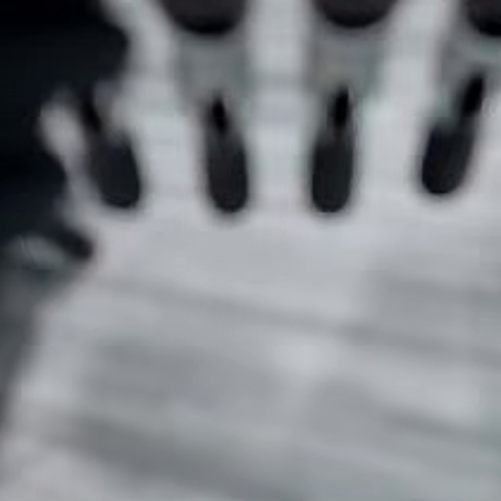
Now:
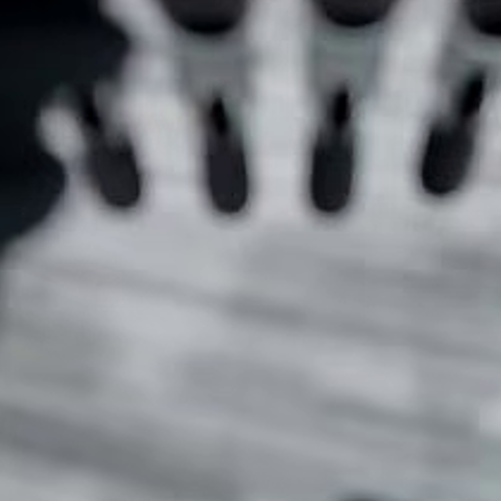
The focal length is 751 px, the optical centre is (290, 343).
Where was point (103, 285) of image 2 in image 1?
[175, 303]
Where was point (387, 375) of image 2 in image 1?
[451, 391]
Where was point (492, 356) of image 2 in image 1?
out of view
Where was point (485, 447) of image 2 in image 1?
out of view
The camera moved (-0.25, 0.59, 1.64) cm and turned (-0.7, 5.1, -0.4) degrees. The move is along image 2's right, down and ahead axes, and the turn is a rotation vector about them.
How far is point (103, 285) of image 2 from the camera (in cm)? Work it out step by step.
Match in image 1: (175, 303)
Lens distortion: small
With the camera's turn undone = (175, 303) rotated by (0.7, -5.1, 0.4) degrees = (106, 292)
Shift in y = 292 - 285 = 7 px, too small to triangulate
Depth ≈ 66.6 cm
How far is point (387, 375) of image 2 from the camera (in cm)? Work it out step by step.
Match in image 1: (451, 391)
Lens distortion: small
With the camera's turn undone = (451, 391) rotated by (0.7, -5.1, 0.4) degrees = (382, 382)
Shift in y = 382 - 375 = 7 px, too small to triangulate
Depth ≈ 59.7 cm
